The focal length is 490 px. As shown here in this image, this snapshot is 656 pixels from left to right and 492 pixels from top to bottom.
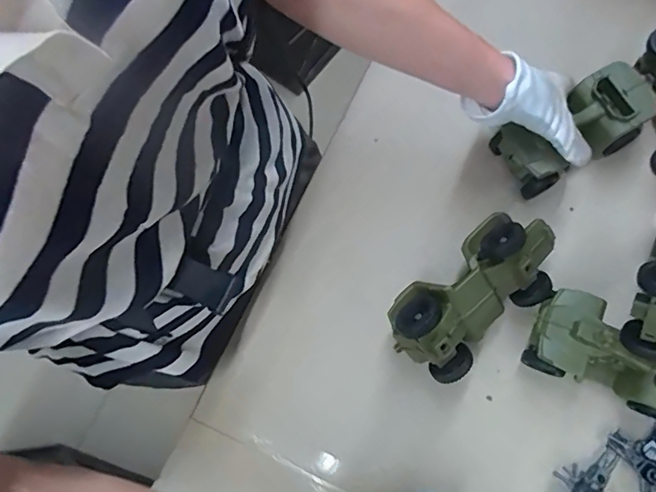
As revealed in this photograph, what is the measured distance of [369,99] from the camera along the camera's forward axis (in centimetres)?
59.9

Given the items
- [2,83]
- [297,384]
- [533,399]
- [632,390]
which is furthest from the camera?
[297,384]

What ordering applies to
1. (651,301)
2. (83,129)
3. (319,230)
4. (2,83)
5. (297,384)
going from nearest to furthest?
(2,83)
(83,129)
(651,301)
(297,384)
(319,230)

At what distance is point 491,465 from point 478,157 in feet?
1.12

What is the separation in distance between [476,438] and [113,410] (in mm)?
548

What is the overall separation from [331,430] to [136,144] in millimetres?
375

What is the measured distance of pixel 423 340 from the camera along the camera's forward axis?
0.46m

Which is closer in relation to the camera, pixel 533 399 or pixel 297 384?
pixel 533 399

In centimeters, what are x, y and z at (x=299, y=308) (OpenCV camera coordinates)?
(-3.1, 7.4, 58.6)

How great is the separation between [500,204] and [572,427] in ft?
0.84

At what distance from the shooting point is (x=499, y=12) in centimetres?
71.1

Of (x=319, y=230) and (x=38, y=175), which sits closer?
(x=38, y=175)

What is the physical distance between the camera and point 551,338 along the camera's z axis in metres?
0.44

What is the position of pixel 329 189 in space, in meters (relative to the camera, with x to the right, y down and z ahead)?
(0.005, -0.070, 0.612)

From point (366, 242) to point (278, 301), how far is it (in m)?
0.13

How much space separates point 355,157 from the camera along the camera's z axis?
610 mm

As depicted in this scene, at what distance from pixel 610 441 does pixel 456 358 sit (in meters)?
0.18

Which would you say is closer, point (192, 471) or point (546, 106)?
point (546, 106)

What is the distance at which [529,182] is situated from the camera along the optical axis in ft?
1.73

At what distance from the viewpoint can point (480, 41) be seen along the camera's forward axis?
1.376 feet

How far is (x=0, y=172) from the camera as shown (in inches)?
8.09

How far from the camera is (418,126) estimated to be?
23.27 inches

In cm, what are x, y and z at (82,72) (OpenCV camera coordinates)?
(-9.6, -6.9, 21.2)
